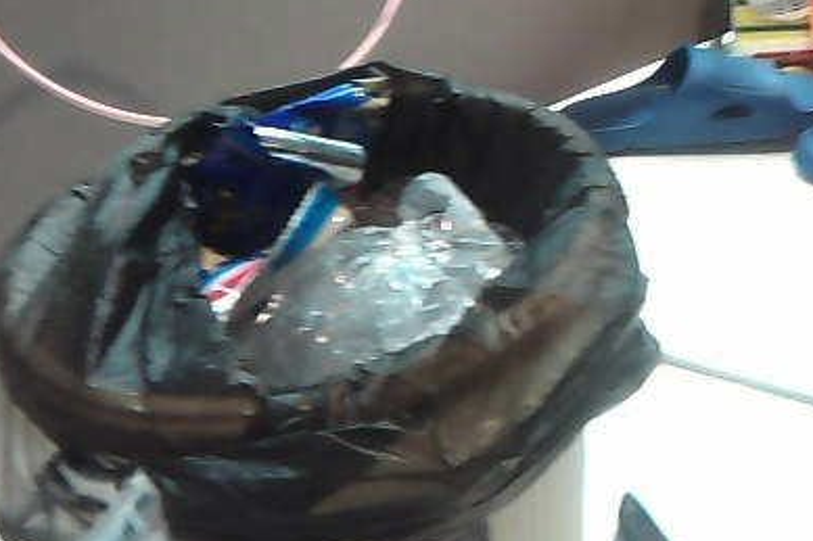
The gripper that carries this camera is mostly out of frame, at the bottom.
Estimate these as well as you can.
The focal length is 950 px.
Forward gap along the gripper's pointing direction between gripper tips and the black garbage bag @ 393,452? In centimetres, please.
13.1
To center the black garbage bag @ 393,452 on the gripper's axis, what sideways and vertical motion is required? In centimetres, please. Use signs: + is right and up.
-1.5, -12.7
